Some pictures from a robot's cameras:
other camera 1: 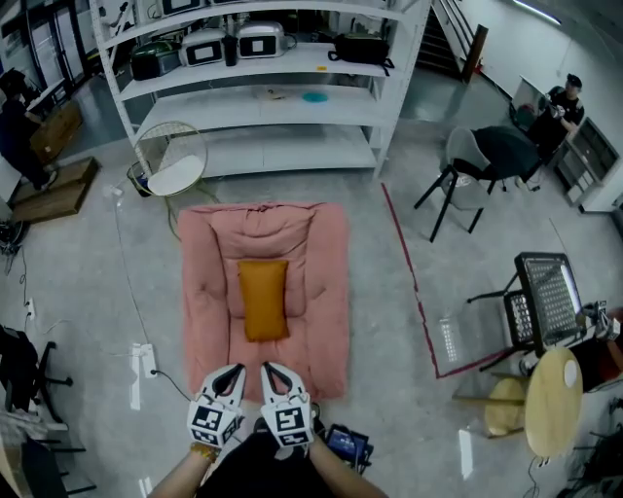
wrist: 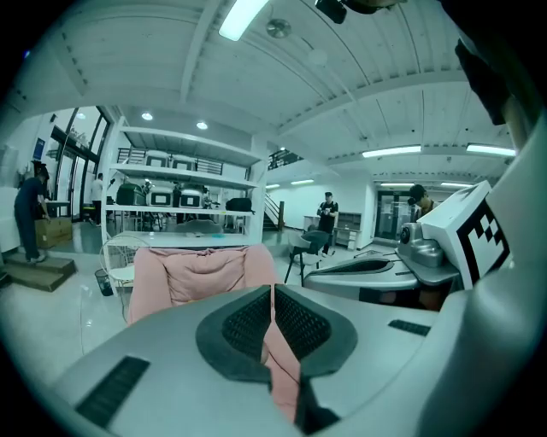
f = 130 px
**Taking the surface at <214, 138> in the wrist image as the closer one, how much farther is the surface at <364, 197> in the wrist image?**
~1.65 m.

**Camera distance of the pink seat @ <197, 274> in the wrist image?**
~0.49 m.

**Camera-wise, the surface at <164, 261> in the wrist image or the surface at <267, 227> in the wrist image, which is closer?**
The surface at <164, 261> in the wrist image.

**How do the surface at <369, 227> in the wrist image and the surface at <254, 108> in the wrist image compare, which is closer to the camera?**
The surface at <254, 108> in the wrist image.

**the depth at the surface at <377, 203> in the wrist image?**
~5.05 m.

